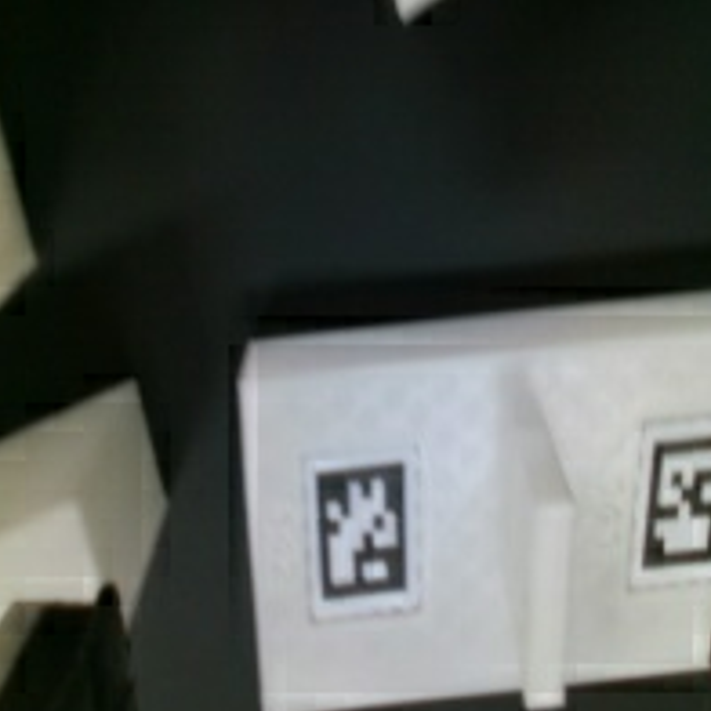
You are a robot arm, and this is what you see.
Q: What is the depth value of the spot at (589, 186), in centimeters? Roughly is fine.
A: 13 centimetres
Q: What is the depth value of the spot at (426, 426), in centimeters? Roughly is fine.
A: 13 centimetres
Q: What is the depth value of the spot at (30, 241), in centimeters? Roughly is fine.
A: 13 centimetres
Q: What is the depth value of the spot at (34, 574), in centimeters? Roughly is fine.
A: 11 centimetres
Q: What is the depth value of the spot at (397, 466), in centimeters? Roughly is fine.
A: 13 centimetres
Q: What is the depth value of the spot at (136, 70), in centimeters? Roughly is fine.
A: 12 centimetres
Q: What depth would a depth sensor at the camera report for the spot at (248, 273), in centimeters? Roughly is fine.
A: 13 centimetres
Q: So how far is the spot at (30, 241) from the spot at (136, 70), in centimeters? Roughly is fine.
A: 3 centimetres
